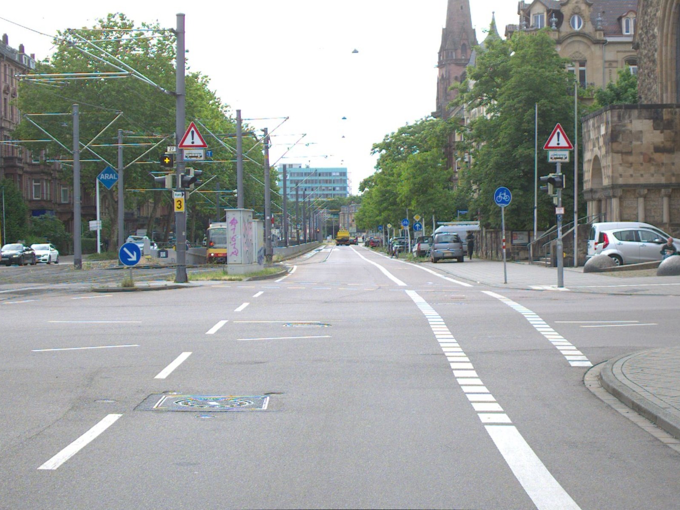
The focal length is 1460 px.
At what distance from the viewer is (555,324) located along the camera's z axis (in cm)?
2355

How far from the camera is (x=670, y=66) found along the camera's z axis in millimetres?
69311

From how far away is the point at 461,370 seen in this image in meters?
16.4

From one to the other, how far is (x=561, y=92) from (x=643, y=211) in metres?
16.5

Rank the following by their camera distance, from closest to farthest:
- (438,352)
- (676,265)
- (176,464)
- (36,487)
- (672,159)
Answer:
(36,487), (176,464), (438,352), (676,265), (672,159)

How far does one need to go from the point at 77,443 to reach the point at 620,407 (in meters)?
5.24

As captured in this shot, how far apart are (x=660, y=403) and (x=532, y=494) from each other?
14.3ft

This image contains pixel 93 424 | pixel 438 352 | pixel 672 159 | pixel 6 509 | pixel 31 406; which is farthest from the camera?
pixel 672 159

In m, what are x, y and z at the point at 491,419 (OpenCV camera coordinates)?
(1.30, 1.41, 12.51)

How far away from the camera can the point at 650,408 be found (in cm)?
1287

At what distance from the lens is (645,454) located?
1071 cm

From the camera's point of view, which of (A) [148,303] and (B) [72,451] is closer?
(B) [72,451]

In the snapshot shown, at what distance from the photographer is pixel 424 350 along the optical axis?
1887 centimetres

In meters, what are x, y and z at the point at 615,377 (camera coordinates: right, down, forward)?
(2.86, 1.26, 15.10)

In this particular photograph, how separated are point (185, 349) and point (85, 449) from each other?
8316 millimetres

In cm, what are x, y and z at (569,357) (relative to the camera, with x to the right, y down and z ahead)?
(283, 125, 1788)

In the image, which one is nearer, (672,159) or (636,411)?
(636,411)

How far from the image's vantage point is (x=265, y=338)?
807 inches

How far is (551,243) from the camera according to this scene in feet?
226

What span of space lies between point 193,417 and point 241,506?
4086 mm

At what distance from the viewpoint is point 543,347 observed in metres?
19.1

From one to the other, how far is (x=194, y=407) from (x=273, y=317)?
1170 centimetres

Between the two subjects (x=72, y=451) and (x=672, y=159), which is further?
(x=672, y=159)
